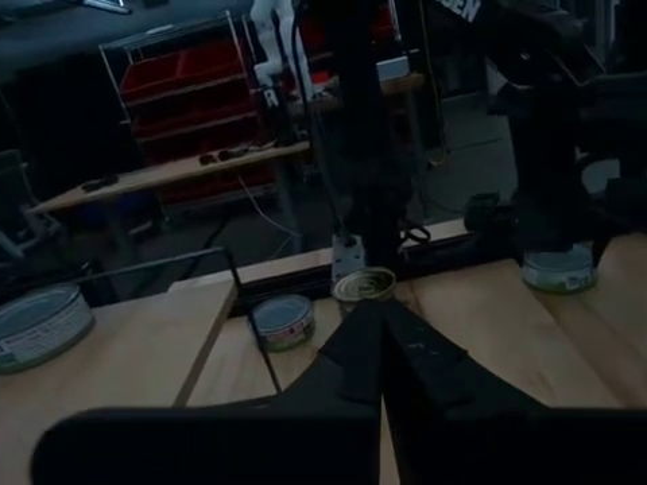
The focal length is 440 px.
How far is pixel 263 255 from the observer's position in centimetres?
294.7

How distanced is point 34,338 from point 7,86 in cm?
423.6

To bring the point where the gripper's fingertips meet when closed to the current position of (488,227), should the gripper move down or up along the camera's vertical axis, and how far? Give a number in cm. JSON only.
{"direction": "up", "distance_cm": 3.8}

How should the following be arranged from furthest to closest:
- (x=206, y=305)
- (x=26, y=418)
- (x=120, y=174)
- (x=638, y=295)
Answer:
1. (x=120, y=174)
2. (x=638, y=295)
3. (x=206, y=305)
4. (x=26, y=418)

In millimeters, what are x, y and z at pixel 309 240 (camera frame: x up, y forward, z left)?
(13, 3058, 93)

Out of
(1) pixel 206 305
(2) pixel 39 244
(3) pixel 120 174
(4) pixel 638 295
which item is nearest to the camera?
(1) pixel 206 305

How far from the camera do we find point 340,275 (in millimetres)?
596

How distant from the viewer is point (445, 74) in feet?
14.124

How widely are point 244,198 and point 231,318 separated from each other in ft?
9.676

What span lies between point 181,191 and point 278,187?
0.888 meters

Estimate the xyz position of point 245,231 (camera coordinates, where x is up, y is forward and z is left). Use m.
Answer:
(0.087, 3.414, 0.591)

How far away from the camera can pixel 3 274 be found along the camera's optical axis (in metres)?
2.904

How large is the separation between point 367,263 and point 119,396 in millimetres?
408

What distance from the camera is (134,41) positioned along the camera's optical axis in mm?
3507

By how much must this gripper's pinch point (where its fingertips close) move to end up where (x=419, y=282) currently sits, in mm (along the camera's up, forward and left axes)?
(-37, 511, -122)

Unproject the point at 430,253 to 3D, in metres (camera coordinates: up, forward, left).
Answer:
(-0.017, 0.644, -0.161)

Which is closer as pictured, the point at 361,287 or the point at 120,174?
the point at 361,287

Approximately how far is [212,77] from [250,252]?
144.5cm

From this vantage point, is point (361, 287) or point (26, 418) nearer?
point (26, 418)

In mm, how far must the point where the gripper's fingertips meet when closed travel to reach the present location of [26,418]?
289

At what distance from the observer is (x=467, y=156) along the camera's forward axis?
148.43 inches

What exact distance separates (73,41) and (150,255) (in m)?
1.903

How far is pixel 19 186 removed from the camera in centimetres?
307.3

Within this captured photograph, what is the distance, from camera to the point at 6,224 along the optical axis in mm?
2906

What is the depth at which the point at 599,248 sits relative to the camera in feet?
1.534

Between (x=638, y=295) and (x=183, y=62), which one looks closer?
(x=638, y=295)

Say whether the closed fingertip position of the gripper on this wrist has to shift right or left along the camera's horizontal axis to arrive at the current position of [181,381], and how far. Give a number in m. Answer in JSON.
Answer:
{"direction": "left", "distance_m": 0.107}
